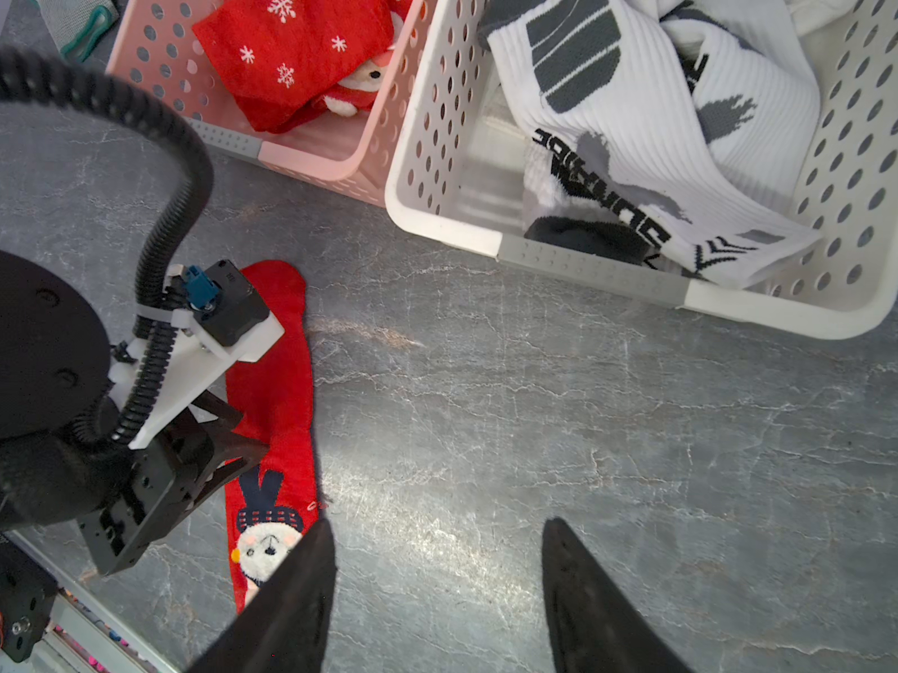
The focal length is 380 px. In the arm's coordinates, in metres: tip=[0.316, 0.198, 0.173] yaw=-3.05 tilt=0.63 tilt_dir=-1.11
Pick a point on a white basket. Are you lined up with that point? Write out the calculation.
White basket: pixel (449, 200)
Spot straight below the gripper: (498, 439)
Offset right in the image ≈ -0.030 m
Offset up in the image ≈ 0.151 m
Image right, in the arm's axes = (cos(yaw), sin(yaw)) = (cos(-3.05), sin(-3.05)) = (-0.996, -0.091)
Image up, in the arm's axes = (-sin(yaw), cos(yaw)) = (0.091, -0.996)
Move = offset right * image right + offset up * image up = -0.030 * (-0.996, -0.091) + 0.151 * (0.091, -0.996) = (0.044, -0.148) m
New position = tip + move = (0.316, 0.198) + (0.044, -0.148) = (0.360, 0.050) m
Length of the move = sqrt(0.044^2 + (-0.148)^2) = 0.154 m
Lined up (within 0.02 m)? 0.154 >= 0.02, so no
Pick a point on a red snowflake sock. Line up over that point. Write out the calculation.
Red snowflake sock: pixel (272, 507)
Spot straight below the gripper: (498, 439)
Offset right in the image ≈ -0.169 m
Offset up in the image ≈ -0.054 m
Image right, in the arm's axes = (cos(yaw), sin(yaw)) = (cos(-3.05), sin(-3.05)) = (-0.996, -0.091)
Image up, in the arm's axes = (-sin(yaw), cos(yaw)) = (0.091, -0.996)
Move = offset right * image right + offset up * image up = -0.169 * (-0.996, -0.091) + (-0.054) * (0.091, -0.996) = (0.163, 0.069) m
New position = tip + move = (0.316, 0.198) + (0.163, 0.069) = (0.479, 0.267) m
Length of the move = sqrt(0.163^2 + 0.069^2) = 0.177 m
Lined up before moving (within 0.02 m)? 0.177 >= 0.02, so no
